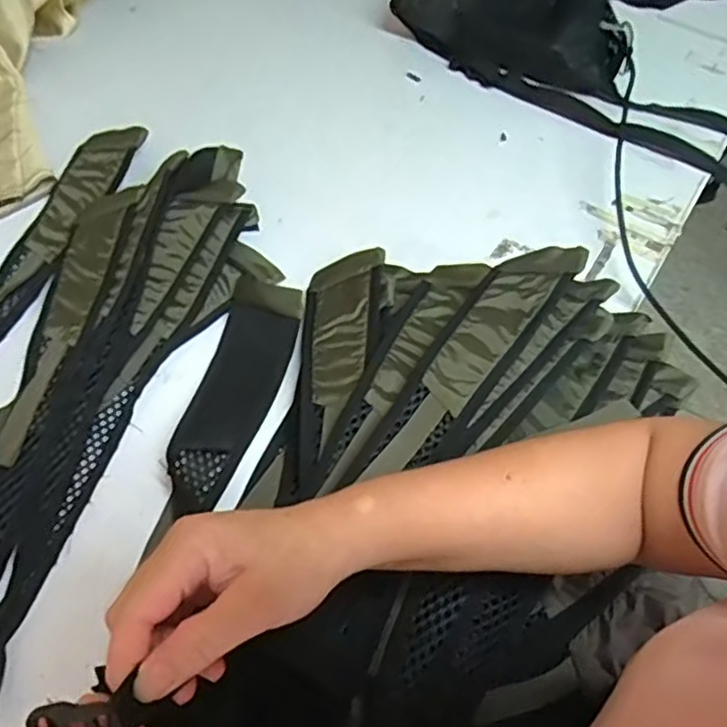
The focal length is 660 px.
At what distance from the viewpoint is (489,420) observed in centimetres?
50.0

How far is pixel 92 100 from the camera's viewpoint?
0.878 meters

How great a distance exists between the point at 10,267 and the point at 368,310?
36.4 cm

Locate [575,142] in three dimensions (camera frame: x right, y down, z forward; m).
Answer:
(0.246, -0.255, 0.760)

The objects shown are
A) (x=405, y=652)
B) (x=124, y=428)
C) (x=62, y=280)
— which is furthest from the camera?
(x=62, y=280)

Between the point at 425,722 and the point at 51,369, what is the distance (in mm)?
420

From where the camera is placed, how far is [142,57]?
86.8cm

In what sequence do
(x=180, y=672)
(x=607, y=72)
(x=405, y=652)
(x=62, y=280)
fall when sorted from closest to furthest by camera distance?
1. (x=180, y=672)
2. (x=405, y=652)
3. (x=62, y=280)
4. (x=607, y=72)

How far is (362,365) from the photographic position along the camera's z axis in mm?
556

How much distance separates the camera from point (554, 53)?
758mm

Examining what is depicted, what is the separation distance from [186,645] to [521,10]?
749mm

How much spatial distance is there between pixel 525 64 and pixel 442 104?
0.344 ft

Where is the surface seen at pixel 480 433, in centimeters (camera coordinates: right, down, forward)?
(9.0, 5.4, 49.7)

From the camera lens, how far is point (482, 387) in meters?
0.502

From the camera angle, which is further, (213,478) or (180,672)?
(213,478)

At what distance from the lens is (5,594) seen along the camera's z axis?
0.496 meters

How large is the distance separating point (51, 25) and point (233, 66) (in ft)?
0.734

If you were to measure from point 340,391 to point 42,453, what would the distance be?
0.819 feet

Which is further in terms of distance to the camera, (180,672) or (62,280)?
(62,280)

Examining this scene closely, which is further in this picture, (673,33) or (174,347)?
(673,33)

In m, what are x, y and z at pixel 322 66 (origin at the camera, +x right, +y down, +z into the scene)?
(-0.049, -0.362, 0.822)

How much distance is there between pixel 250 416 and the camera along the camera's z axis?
573 mm

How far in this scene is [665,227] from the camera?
27.02 inches
